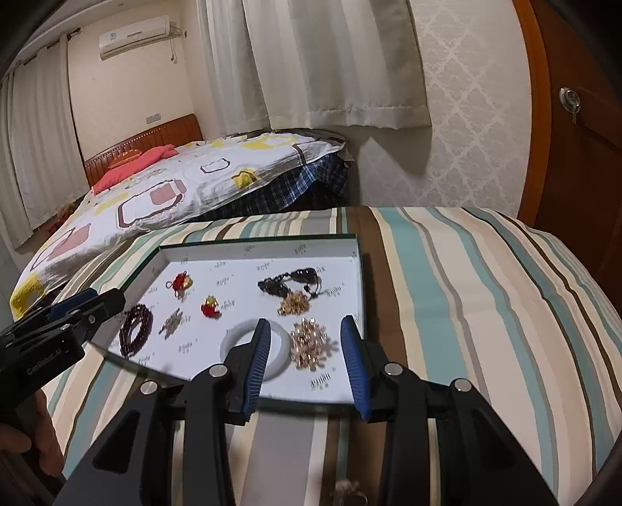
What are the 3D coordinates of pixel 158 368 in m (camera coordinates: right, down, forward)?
(-0.158, 0.111, 0.207)

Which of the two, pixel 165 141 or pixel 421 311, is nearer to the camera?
pixel 421 311

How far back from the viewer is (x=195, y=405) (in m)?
0.058

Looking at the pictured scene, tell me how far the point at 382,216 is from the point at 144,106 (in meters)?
2.838

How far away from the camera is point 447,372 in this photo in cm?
16.5

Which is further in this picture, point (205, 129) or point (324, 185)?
point (205, 129)

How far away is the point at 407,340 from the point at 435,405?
0.515ft

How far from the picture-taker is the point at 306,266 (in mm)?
311

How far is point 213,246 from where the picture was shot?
0.340 m

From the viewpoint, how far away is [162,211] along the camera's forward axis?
0.632m

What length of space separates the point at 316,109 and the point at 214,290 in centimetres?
81.9

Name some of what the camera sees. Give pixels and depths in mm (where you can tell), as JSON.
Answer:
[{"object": "dark pendant", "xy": [306, 276], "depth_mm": 281}, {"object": "dark red beaded bracelet", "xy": [136, 329]}, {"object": "patterned quilt", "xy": [175, 187], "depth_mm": 717}, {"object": "white bangle", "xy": [282, 350]}]

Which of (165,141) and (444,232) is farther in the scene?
(165,141)

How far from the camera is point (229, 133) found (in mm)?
1404

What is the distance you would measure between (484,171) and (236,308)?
0.763 meters

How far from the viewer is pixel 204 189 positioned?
2.322ft

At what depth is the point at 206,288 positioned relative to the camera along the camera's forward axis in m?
0.305

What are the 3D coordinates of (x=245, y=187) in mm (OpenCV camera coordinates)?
(-193, -264, 748)
